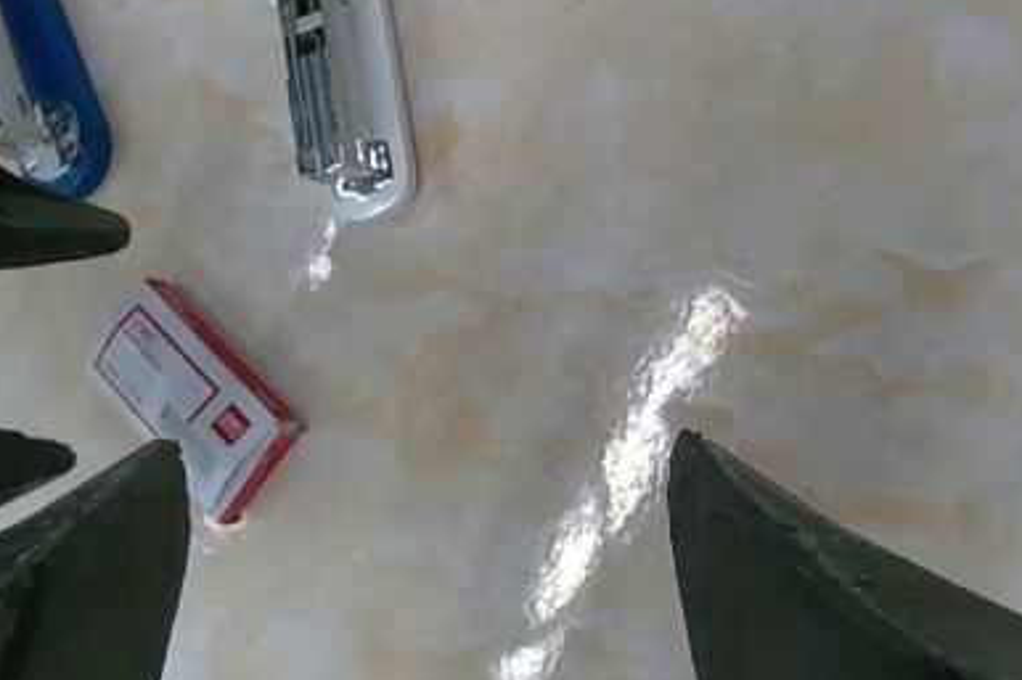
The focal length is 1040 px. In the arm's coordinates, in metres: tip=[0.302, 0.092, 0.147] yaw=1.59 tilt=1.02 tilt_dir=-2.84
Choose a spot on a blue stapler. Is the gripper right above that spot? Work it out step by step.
Blue stapler: pixel (25, 88)
Going straight down, the gripper lands at: (650, 441)
Gap right in the picture ≈ -0.206 m
Gap up in the picture ≈ 0.115 m
Picture right, in the arm's axes = (cos(yaw), sin(yaw)) = (cos(1.59), sin(1.59)) = (-0.019, 1.000)
Picture up, in the arm's axes = (-sin(yaw), cos(yaw)) = (-1.000, -0.019)
Move = gap right × picture right + gap up × picture up = -0.206 × (-0.019, 1.000) + 0.115 × (-1.000, -0.019) = (-0.111, -0.208) m
Target = tip + move = (0.302, 0.092) + (-0.111, -0.208) = (0.191, -0.116) m
Length of the move = √((-0.111)² + (-0.208)²) = 0.236 m
Lined up (within 0.02 m)? 0.236 ≥ 0.02, so no
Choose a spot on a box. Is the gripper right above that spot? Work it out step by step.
Box: pixel (160, 363)
Going straight down, the gripper lands at: (650, 441)
Gap right in the picture ≈ -0.161 m
Gap up in the picture ≈ 0.022 m
Picture right, in the arm's axes = (cos(yaw), sin(yaw)) = (cos(1.59), sin(1.59)) = (-0.019, 1.000)
Picture up, in the arm's axes = (-sin(yaw), cos(yaw)) = (-1.000, -0.019)
Move = gap right × picture right + gap up × picture up = -0.161 × (-0.019, 1.000) + 0.022 × (-1.000, -0.019) = (-0.019, -0.161) m
Target = tip + move = (0.302, 0.092) + (-0.019, -0.161) = (0.283, -0.069) m
Length of the move = √((-0.019)² + (-0.161)²) = 0.162 m
Lined up (within 0.02 m)? 0.162 ≥ 0.02, so no
